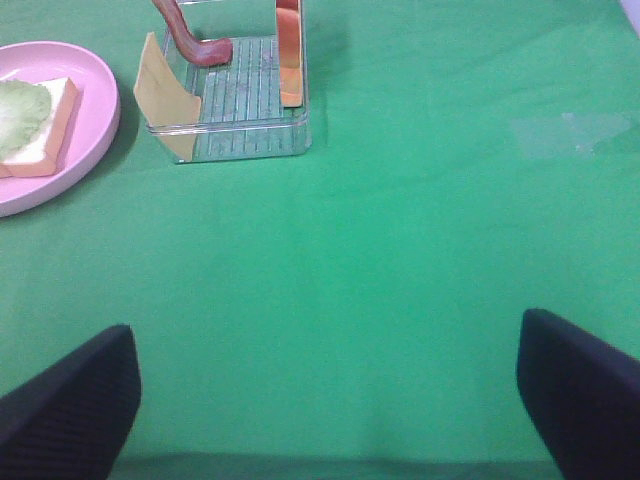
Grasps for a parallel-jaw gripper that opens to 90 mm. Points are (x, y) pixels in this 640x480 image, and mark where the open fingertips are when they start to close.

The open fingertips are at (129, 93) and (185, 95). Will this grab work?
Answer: Yes

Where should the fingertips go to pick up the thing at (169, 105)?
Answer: [[127, 127], [224, 116]]

